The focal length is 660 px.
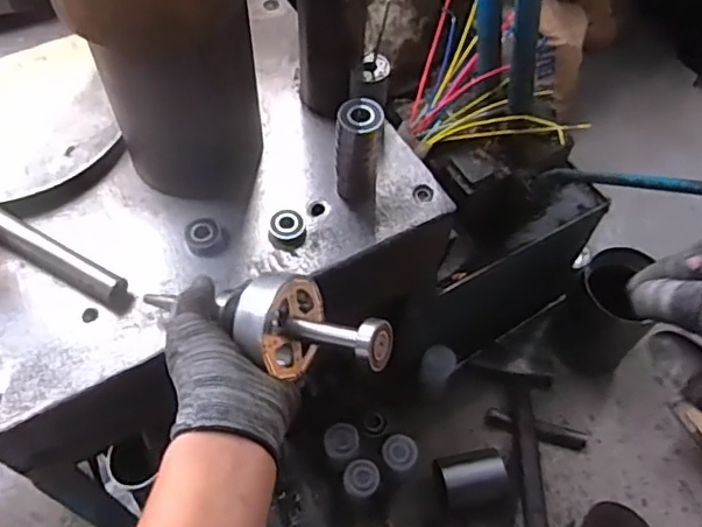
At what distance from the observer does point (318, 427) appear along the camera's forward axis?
0.92 meters

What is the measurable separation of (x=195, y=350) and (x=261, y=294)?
62 mm

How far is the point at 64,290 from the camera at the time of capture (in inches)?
22.61

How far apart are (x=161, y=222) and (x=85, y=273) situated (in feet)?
0.29

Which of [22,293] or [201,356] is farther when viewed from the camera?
[22,293]

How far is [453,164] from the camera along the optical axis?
2.531 ft

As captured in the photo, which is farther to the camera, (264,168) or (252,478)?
(264,168)

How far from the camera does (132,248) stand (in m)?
0.60

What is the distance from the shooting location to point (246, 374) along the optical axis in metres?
0.43

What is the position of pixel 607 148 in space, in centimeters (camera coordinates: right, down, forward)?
(49.3, -22.1, 129.3)

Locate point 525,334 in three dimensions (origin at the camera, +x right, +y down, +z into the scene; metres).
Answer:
(0.271, 0.109, 1.035)

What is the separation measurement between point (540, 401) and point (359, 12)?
668 millimetres

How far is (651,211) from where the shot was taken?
3.574 feet

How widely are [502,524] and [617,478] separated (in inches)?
7.33

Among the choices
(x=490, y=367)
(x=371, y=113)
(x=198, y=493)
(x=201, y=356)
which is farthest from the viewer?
(x=490, y=367)

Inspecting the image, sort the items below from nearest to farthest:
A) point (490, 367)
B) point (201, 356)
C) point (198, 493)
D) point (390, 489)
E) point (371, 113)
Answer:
point (198, 493)
point (201, 356)
point (371, 113)
point (390, 489)
point (490, 367)

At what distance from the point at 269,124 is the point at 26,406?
0.35 meters

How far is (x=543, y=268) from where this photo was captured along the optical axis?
1.02m

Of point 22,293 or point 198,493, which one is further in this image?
point 22,293

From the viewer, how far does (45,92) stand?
2.190 ft

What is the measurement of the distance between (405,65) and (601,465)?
618 millimetres

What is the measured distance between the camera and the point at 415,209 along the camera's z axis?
629 millimetres

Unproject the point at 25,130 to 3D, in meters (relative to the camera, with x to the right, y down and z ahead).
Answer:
(-0.322, -0.132, 0.642)
